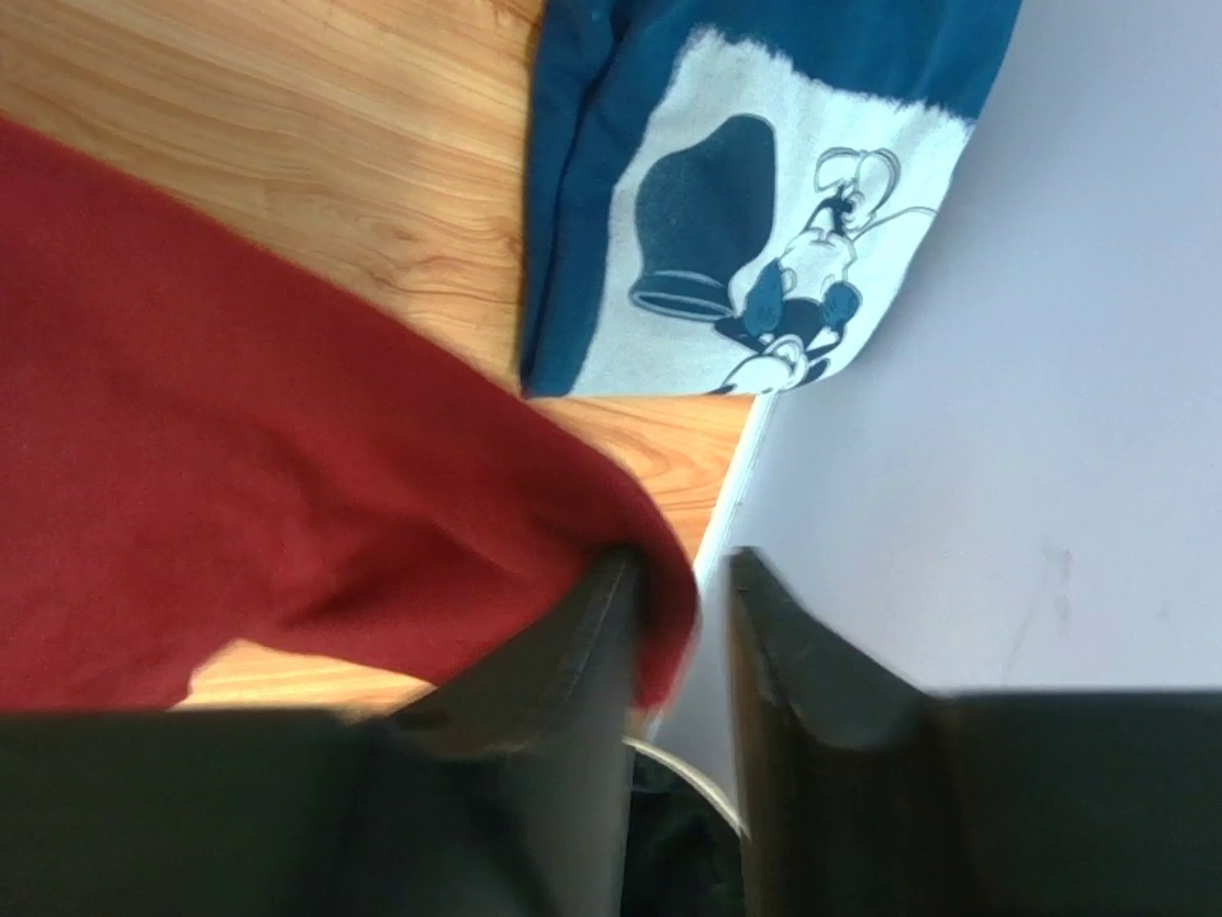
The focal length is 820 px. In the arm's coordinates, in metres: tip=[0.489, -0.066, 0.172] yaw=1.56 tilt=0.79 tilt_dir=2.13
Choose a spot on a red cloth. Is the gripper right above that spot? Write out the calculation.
Red cloth: at (199, 466)
Spot straight below the gripper: (392, 354)
Error right in the image ~ -0.057 m
Error up in the image ~ -0.015 m
Image right, in the arm's axes = (cos(yaw), sin(yaw)) = (cos(1.56), sin(1.56)) = (0.011, 1.000)
Image up, in the arm's axes = (-sin(yaw), cos(yaw)) = (-1.000, 0.011)
Move = error right * image right + error up * image up = -0.057 * (0.011, 1.000) + (-0.015) * (-1.000, 0.011) = (0.014, -0.057) m
Target = tip + move = (0.489, -0.066) + (0.014, -0.057) = (0.503, -0.123) m
Distance to move = sqrt(0.014**2 + (-0.057)**2) = 0.059 m
Lined up (within 0.02 m)? 0.059 >= 0.02, so no
